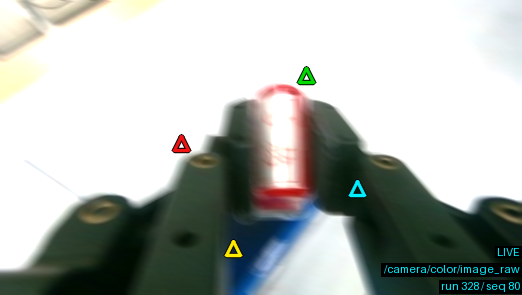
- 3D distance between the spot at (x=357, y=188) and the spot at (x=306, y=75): 20 centimetres
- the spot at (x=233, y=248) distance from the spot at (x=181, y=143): 10 centimetres
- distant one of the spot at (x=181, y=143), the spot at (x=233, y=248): The spot at (x=181, y=143)
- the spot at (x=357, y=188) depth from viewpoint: 8 centimetres
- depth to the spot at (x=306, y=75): 27 centimetres
